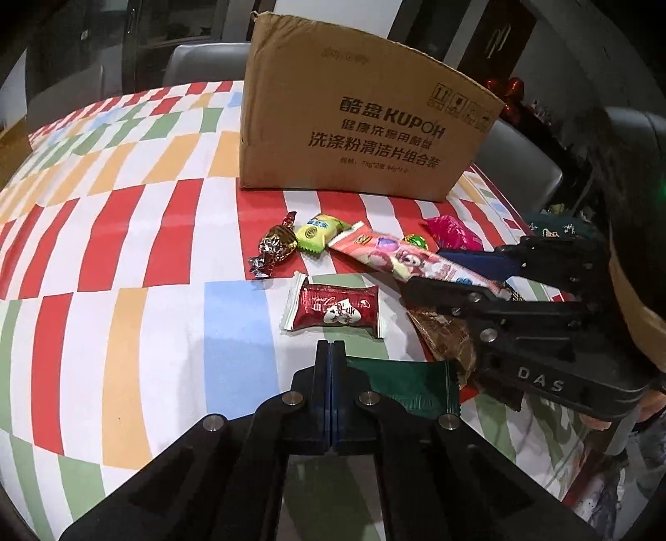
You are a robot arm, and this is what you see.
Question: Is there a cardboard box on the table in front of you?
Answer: Yes, there is.

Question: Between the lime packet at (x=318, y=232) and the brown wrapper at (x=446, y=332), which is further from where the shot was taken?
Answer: The lime packet is further away.

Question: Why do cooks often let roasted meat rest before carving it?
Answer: Resting helps the meat keep more of its juices when it is cut.

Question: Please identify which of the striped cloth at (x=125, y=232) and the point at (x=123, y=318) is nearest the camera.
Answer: Looks like the point at (x=123, y=318).

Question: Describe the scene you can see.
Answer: A table is covered with a colourful patterned cloth, and several wrapped sweets and packets lie on it in front of a printed cardboard box. Black gripper jaws reach in from the bottom, and another black gripper marked DAS is at the right. Dark chairs stand around the far side of the table.

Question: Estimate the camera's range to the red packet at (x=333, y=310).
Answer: The red packet at (x=333, y=310) sits about 0.14 metres away.

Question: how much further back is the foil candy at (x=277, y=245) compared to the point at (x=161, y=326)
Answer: Just about 0.03 metres.

